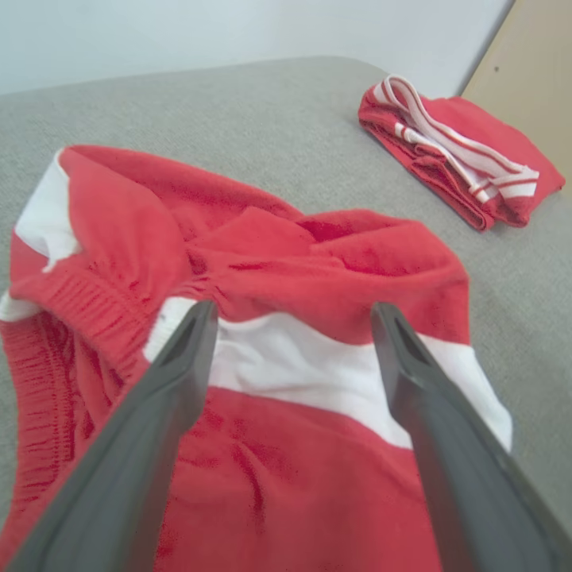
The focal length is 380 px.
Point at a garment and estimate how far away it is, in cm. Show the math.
Pixel: (479, 164)
Edges: (384, 80), (532, 211)
Span in the image = √((532 − 384)² + (211 − 80)²) = 198 px
True span ≈ 15.7 cm
Depth = focal length × true span ÷ span in the image = 380 × 15.7 ÷ 198 = 30.1 cm
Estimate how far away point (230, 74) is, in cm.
37.8
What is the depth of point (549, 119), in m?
0.962
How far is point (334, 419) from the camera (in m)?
0.125
